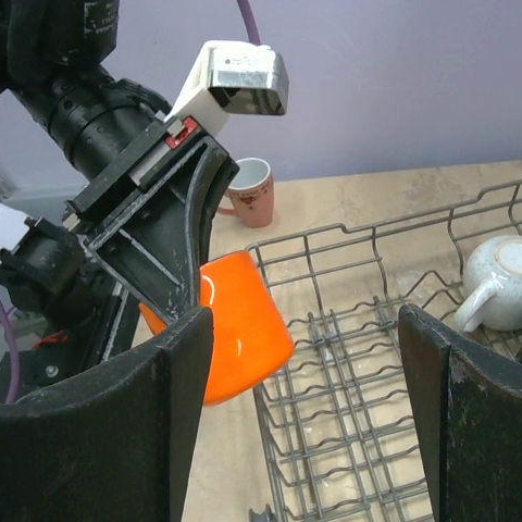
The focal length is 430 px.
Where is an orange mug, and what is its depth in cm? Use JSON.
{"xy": [253, 345], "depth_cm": 28.1}
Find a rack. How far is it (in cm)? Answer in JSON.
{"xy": [338, 437], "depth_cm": 43.6}
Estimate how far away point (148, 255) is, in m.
0.260
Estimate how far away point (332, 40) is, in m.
0.577
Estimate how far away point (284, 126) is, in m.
0.675
